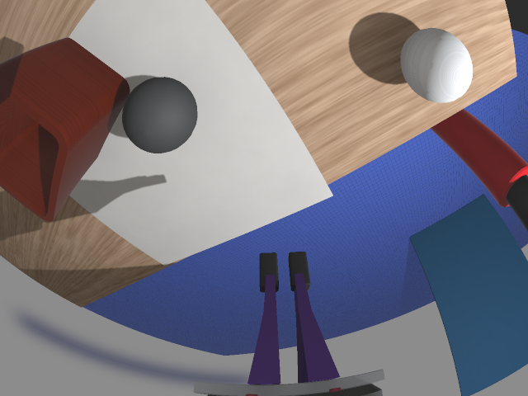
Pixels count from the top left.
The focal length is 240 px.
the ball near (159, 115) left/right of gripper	left
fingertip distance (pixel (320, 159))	117 millimetres
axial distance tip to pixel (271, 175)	107 millimetres
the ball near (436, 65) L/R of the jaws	right
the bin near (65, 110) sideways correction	left 128 millimetres
